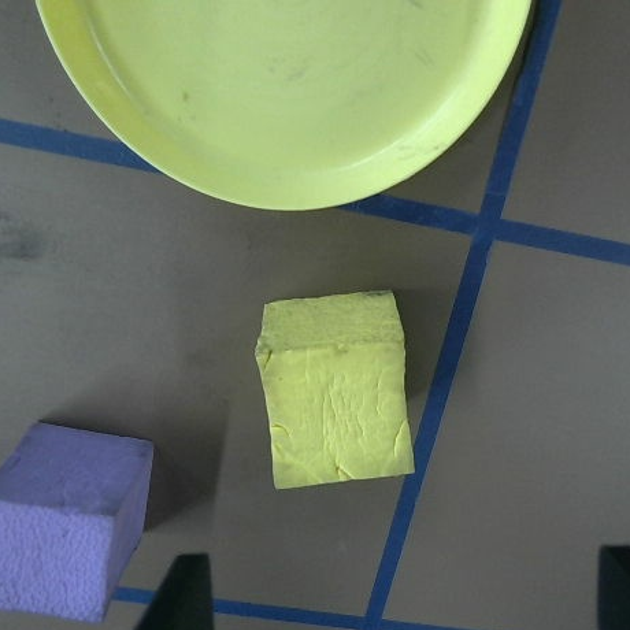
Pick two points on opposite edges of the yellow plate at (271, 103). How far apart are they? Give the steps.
Physical size: about 15.2 cm
Edge pixels: (91, 104), (484, 104)
Size in the image = 484 - 91 = 393 px
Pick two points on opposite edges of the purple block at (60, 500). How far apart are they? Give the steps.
Physical size: about 8.2 cm
Edge pixels: (43, 613), (72, 428)
Size in the image = sqrt((72 - 43)^2 + (613 - 428)^2) = 187 px
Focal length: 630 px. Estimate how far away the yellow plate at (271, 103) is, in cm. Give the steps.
Depth = focal length * physical size / size in the image = 630 * 15.2 / 393 = 24.4 cm
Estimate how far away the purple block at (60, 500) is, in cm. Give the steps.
Depth = focal length * physical size / size in the image = 630 * 8.2 / 187 = 27.6 cm
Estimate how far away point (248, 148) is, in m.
0.264
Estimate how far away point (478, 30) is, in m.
0.251
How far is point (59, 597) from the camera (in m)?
0.272
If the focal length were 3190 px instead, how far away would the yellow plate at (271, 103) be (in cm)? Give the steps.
Depth = focal length * physical size / size in the image = 3190 * 15.2 / 393 = 123.4 cm
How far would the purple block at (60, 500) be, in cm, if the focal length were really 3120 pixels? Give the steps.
Depth = focal length * physical size / size in the image = 3120 * 8.2 / 187 = 136.8 cm
